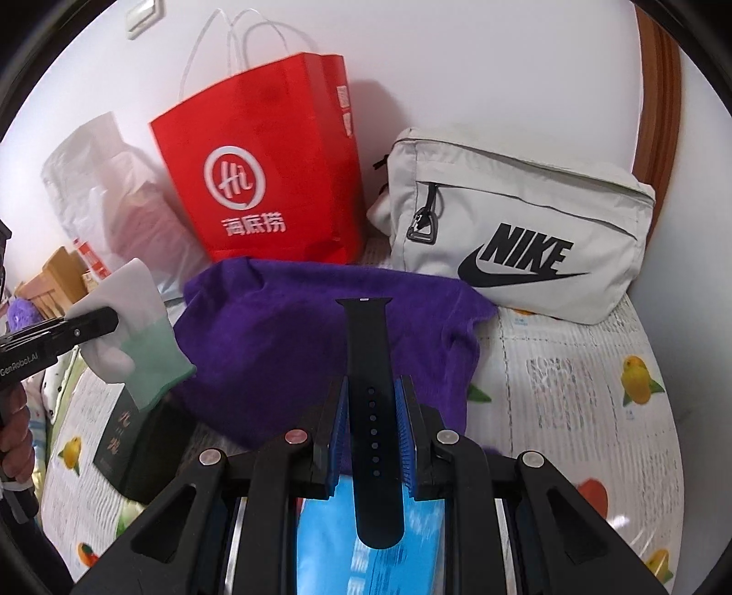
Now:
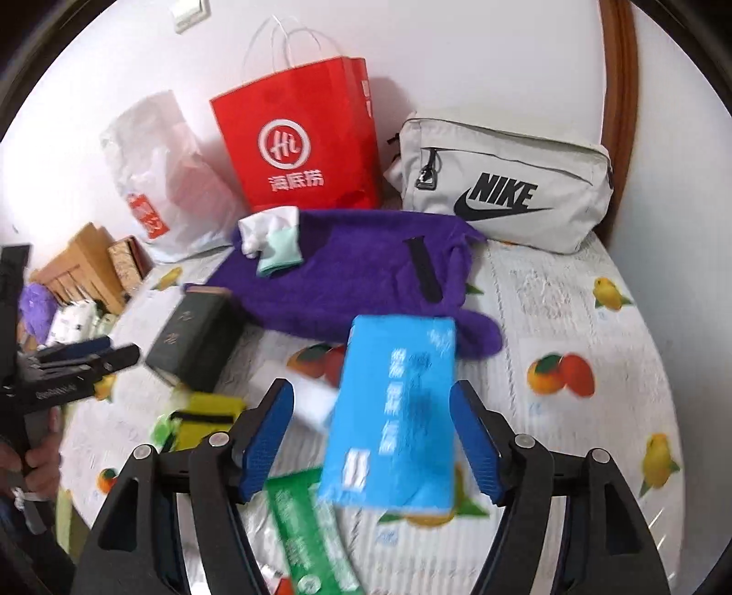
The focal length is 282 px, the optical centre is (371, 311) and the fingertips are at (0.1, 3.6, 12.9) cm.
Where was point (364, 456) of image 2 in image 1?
out of view
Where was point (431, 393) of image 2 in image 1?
[400, 592]
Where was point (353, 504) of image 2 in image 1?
out of view
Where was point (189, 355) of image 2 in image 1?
[132, 467]
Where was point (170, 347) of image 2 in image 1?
[113, 456]
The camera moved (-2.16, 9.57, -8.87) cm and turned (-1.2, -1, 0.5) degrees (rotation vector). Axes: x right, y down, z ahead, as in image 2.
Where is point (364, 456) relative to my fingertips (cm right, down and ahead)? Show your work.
In image 1: out of view, so can't triangulate
Estimated depth ≈ 16.5 cm
Right of the camera ≈ -0.5 cm
Down from the camera ≈ 9.4 cm
From the fingertips = (right, down, depth) - fingertips = (-0.5, 9.4, 16.5) - (0.1, 3.6, 12.9) = (-0.6, 5.8, 3.6) cm
Would closing now pinch that exact spot? no
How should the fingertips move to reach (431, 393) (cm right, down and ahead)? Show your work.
In image 1: (400, 592)
Lens distortion: too large to triangulate
Estimated depth ≈ 18.8 cm
Right of the camera ≈ 4.1 cm
Down from the camera ≈ 5.8 cm
From the fingertips = (right, down, depth) - fingertips = (4.1, 5.8, 18.8) - (0.1, 3.6, 12.9) = (4.0, 2.2, 5.9) cm
Would closing now pinch that exact spot? no
